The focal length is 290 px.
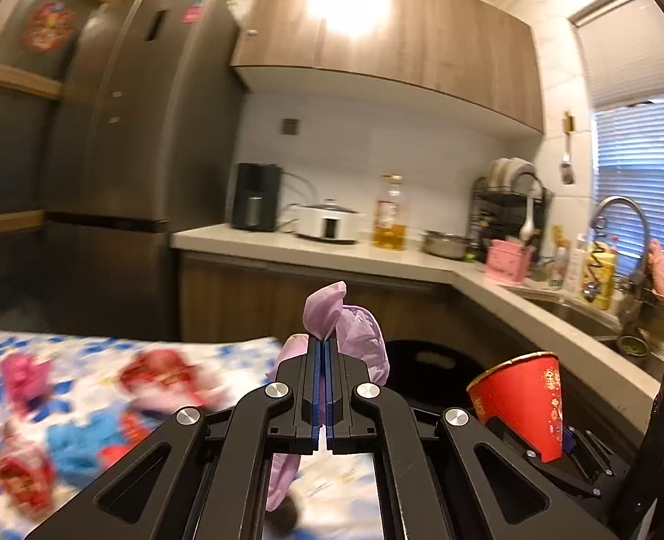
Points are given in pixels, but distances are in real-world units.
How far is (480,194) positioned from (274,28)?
4.422 feet

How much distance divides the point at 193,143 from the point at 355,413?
1.083 meters

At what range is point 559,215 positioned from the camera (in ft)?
3.182

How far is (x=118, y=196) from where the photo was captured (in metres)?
0.722

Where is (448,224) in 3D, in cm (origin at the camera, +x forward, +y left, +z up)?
(147.2, -64.6, 24.8)

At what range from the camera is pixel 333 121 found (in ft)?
4.402

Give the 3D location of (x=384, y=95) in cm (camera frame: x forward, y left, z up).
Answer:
(116.9, -25.9, 83.7)

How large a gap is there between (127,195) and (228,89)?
26.87 inches

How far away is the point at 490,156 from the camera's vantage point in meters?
1.382

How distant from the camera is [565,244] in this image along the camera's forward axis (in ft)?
2.865

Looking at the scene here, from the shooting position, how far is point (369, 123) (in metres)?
1.347

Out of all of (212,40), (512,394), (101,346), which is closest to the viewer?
(512,394)

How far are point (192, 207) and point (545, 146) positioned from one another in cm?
167.6

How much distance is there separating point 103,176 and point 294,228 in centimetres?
90.1

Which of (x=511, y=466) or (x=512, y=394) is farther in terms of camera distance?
(x=512, y=394)

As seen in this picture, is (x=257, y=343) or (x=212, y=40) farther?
(x=212, y=40)

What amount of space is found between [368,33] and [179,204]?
42.16 inches

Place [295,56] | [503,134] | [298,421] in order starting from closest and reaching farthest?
[298,421] < [295,56] < [503,134]

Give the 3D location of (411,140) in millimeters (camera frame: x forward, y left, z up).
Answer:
(1369, -429, 687)

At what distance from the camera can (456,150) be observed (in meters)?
1.379

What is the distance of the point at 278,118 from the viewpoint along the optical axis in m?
1.330

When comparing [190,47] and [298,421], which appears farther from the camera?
[190,47]

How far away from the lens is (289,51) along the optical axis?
935mm
